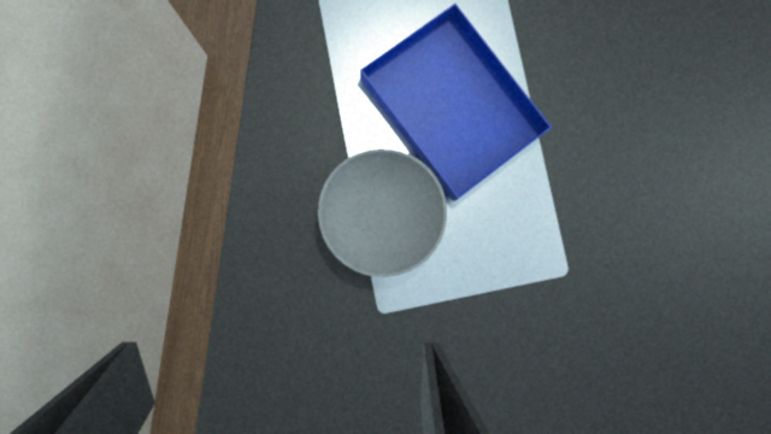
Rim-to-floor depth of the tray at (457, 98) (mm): 22
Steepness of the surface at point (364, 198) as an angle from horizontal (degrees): 0
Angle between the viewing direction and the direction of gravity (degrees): 7
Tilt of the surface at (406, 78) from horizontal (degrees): 0
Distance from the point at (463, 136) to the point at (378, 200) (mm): 118
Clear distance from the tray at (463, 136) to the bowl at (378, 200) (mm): 10
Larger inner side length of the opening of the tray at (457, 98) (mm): 167
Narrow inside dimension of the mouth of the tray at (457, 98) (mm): 126
